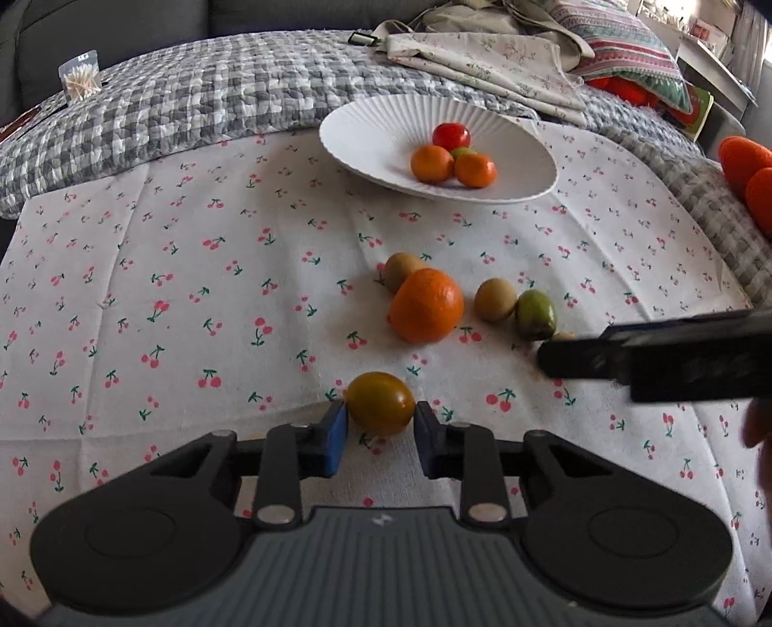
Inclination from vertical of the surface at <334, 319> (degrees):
90
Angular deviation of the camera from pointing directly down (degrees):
37
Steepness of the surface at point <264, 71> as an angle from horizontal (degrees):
12
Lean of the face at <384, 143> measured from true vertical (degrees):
68
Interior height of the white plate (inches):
1.4
